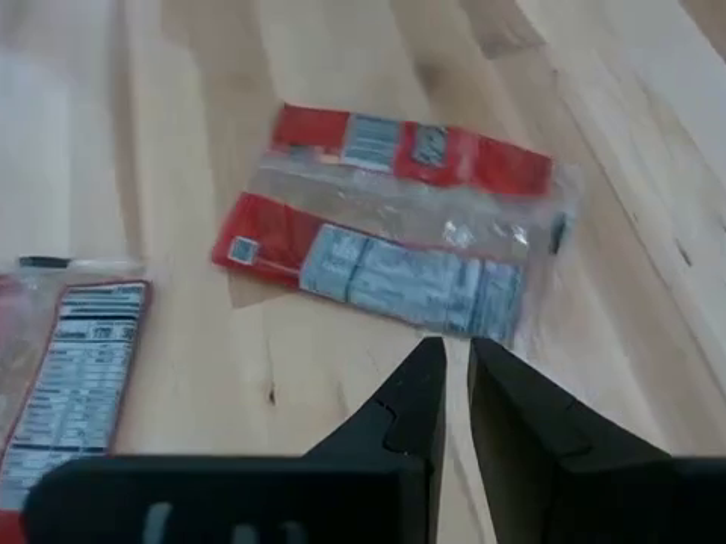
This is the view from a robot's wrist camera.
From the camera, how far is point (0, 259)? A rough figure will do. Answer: 31 centimeters
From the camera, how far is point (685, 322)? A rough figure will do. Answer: 23 centimeters
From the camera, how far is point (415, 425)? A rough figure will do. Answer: 7 centimeters
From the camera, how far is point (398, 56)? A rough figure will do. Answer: 34 centimeters
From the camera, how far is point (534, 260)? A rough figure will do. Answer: 24 centimeters
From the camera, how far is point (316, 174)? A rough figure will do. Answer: 29 centimeters
